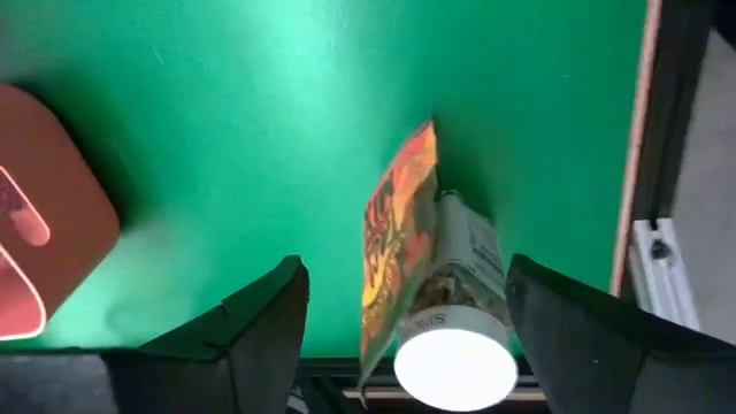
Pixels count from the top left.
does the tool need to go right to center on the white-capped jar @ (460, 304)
Yep
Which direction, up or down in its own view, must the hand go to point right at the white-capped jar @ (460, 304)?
Down, as the camera sees it.
